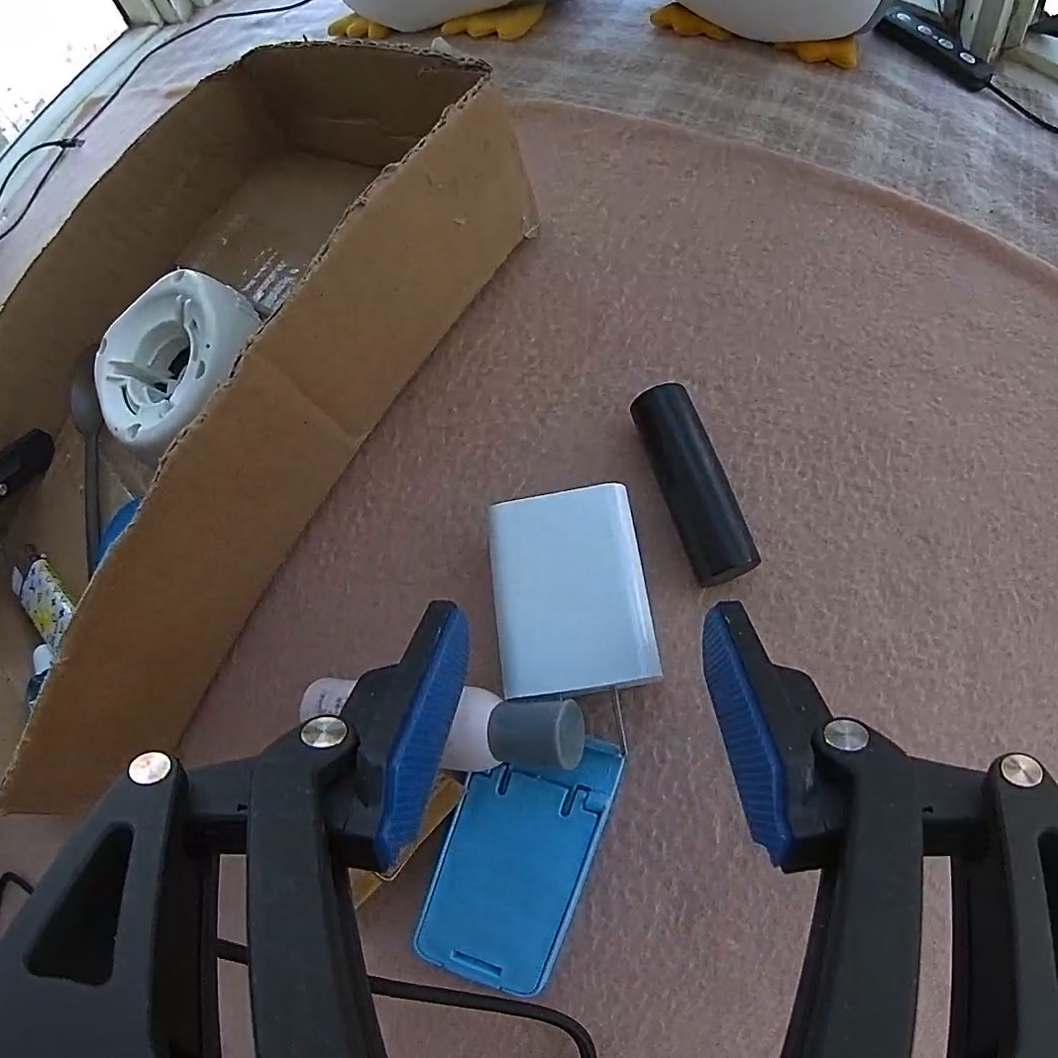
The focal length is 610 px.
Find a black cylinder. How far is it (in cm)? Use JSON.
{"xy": [695, 484], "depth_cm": 14.8}
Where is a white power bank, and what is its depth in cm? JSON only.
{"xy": [572, 588], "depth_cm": 13.3}
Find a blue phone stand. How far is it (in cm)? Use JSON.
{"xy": [527, 861], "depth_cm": 12.6}
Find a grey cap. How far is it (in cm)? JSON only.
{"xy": [537, 732], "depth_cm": 11.5}
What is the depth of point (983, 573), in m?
0.140
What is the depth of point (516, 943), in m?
0.117
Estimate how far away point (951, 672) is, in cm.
13.2
